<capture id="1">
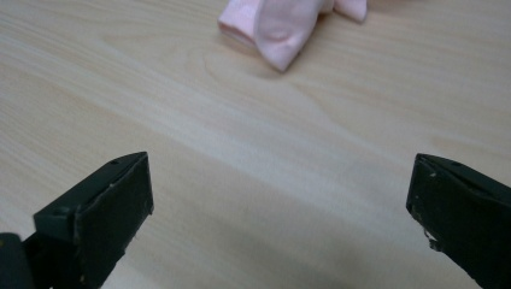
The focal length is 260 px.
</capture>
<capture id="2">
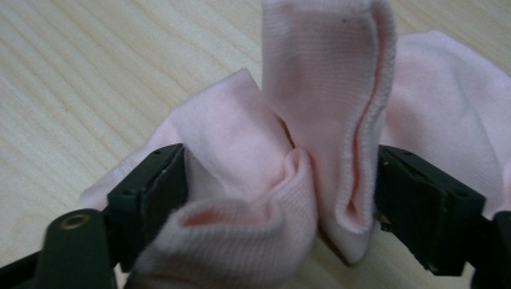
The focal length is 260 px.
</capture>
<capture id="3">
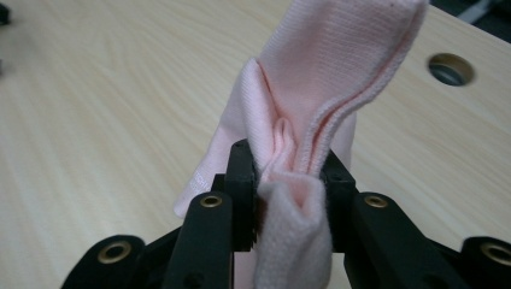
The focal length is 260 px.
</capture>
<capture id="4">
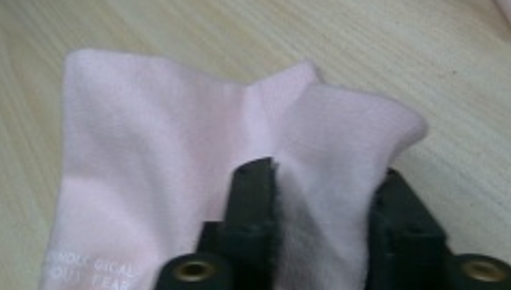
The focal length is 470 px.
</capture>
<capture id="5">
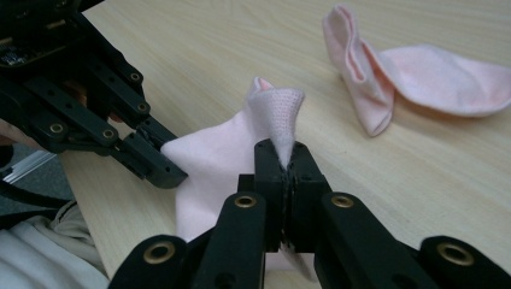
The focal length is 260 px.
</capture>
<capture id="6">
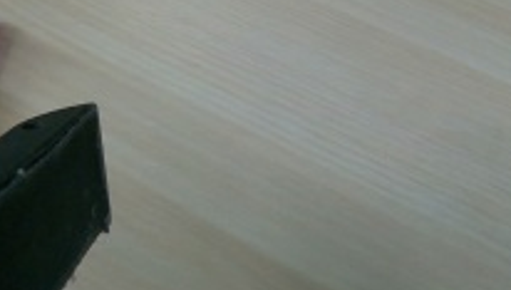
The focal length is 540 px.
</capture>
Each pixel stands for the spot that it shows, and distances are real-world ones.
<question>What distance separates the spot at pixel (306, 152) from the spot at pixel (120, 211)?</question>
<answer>About 2.2 inches.</answer>
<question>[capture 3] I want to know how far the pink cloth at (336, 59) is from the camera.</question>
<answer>About 3.1 inches.</answer>
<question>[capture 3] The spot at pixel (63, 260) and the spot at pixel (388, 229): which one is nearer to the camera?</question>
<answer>The spot at pixel (388, 229).</answer>
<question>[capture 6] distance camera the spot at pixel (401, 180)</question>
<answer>About 6.0 inches.</answer>
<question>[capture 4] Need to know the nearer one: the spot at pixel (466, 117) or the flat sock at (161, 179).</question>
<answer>The flat sock at (161, 179).</answer>
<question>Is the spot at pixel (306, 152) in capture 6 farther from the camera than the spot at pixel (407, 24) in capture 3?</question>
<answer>Yes.</answer>
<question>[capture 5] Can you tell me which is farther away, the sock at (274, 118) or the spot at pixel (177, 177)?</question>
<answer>The spot at pixel (177, 177).</answer>
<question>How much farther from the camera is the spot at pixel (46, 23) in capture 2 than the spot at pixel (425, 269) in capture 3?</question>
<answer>3.1 inches.</answer>
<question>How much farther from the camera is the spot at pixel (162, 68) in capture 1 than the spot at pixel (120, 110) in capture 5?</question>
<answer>1.1 inches.</answer>
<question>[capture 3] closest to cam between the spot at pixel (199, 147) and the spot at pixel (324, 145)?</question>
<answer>The spot at pixel (324, 145).</answer>
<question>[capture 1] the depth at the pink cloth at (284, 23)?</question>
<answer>About 6.5 inches.</answer>
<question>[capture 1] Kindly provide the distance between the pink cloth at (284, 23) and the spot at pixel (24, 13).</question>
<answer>About 9.3 inches.</answer>
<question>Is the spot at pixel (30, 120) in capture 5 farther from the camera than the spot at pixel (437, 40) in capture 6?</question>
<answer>No.</answer>
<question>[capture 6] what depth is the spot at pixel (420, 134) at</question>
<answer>About 6.2 inches.</answer>
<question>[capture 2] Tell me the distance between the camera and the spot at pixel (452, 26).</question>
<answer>About 4.9 inches.</answer>
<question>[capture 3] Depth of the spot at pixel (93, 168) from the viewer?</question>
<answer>About 9.4 inches.</answer>
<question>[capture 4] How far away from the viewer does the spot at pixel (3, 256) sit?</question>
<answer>About 5.8 inches.</answer>
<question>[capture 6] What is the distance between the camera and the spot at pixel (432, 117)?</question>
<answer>About 6.2 inches.</answer>
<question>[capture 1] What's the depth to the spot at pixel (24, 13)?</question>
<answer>About 9.2 inches.</answer>
